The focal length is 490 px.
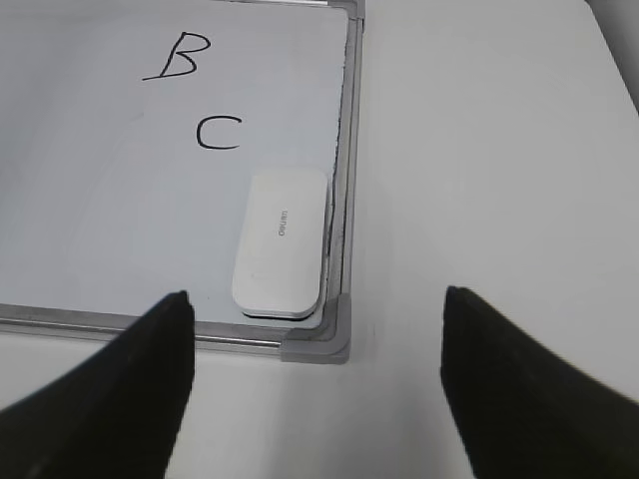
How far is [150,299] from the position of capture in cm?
35.4

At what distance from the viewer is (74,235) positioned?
388mm

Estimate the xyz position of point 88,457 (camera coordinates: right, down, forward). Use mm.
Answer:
(-31, 31, 65)

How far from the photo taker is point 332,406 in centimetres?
31.9

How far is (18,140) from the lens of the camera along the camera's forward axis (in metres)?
0.449

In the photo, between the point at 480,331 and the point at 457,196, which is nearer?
the point at 480,331

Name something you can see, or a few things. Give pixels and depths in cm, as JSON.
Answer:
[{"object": "eraser", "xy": [282, 244], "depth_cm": 36.0}]

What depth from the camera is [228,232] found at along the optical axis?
15.38 inches

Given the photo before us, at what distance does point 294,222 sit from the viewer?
0.374 metres

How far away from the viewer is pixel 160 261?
0.374 metres

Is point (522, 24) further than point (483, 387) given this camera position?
Yes

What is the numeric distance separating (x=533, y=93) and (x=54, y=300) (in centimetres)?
47.5

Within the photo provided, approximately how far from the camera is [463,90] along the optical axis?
50.8 centimetres

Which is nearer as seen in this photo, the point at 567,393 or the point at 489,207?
the point at 567,393

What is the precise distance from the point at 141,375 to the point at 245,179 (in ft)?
1.134

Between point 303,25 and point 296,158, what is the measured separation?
0.685ft

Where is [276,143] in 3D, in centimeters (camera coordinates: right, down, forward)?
(-4.2, -7.2, 44.9)

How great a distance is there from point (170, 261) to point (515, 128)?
0.341 m
